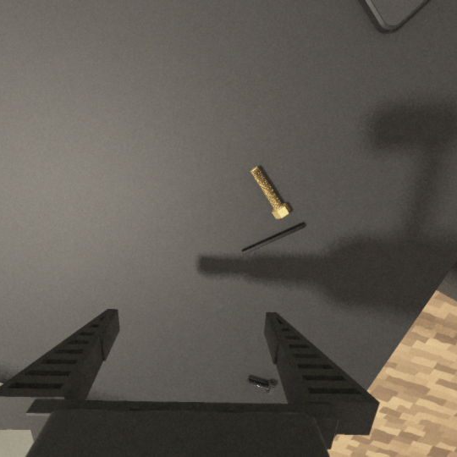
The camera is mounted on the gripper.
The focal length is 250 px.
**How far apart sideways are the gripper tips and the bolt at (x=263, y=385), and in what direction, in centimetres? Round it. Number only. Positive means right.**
+7

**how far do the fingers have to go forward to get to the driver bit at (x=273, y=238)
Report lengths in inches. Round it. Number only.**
3

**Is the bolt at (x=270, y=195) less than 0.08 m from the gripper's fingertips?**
no

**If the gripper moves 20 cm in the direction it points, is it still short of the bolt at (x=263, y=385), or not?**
no

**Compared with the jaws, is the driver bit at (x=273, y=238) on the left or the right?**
right

